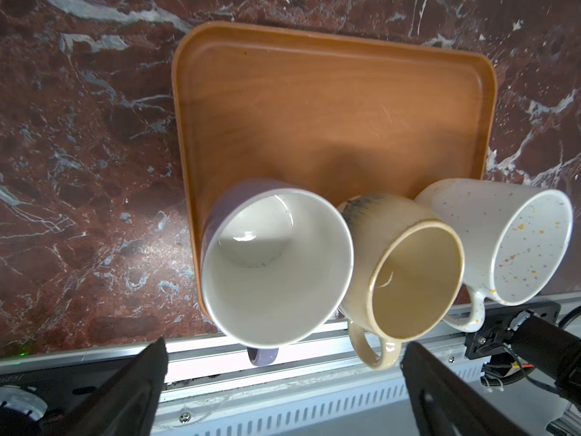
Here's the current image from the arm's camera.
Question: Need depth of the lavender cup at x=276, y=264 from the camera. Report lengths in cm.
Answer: It's roughly 21.6 cm from the lens.

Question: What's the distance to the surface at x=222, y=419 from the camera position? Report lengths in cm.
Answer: Roughly 25.0 cm from the viewpoint.

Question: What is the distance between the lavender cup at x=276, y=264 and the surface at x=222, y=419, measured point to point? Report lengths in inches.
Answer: Roughly 6.6 in in a straight line.

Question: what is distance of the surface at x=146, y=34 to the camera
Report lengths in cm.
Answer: 16.0 cm from the camera.

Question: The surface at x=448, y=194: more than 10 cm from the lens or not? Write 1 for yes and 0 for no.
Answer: 1

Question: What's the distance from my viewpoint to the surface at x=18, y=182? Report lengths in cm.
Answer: It's roughly 15.5 cm from the lens.

